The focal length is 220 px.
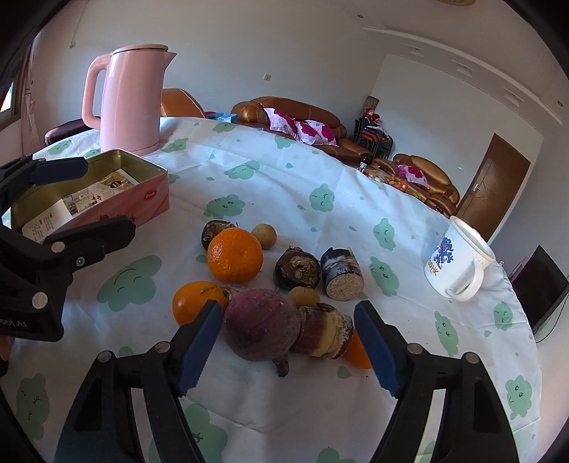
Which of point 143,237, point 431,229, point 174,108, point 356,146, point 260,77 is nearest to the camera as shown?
point 143,237

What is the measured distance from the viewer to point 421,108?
2.89 metres

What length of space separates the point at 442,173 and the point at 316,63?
2656 millimetres

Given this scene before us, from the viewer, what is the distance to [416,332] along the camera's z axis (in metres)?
0.19

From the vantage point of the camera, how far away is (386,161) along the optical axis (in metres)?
3.02

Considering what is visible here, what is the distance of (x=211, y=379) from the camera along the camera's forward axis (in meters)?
0.12

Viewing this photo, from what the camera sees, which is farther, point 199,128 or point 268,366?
point 199,128

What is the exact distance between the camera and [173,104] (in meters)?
1.00

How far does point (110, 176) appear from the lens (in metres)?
0.24

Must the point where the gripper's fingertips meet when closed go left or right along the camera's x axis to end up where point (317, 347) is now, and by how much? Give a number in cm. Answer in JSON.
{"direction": "right", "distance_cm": 1.9}

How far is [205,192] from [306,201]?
0.15 m

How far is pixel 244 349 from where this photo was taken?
11.4 cm

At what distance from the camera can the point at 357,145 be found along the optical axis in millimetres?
3173

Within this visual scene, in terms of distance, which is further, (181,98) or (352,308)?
(181,98)

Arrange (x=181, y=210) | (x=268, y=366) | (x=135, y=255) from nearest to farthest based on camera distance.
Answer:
(x=268, y=366) → (x=135, y=255) → (x=181, y=210)

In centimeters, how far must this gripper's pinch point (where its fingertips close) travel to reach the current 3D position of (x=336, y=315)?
3.9

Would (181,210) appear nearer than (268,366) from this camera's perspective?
No

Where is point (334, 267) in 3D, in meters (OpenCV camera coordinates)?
(0.043, 0.020, 0.195)

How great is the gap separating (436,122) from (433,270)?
4.21 m

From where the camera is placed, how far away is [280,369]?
0.431 ft

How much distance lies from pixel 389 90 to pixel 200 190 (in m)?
4.72

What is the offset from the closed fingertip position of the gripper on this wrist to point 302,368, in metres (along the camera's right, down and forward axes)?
(0.010, 0.053, 0.012)

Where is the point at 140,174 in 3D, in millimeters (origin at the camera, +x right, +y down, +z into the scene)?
(-203, -98, 240)

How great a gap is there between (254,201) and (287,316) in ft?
0.69

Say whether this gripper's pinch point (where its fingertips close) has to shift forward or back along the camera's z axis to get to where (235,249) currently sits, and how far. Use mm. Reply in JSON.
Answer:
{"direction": "forward", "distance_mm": 38}

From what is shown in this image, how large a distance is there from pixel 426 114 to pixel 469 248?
4.28m

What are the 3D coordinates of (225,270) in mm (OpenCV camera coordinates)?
(-48, 19, 164)
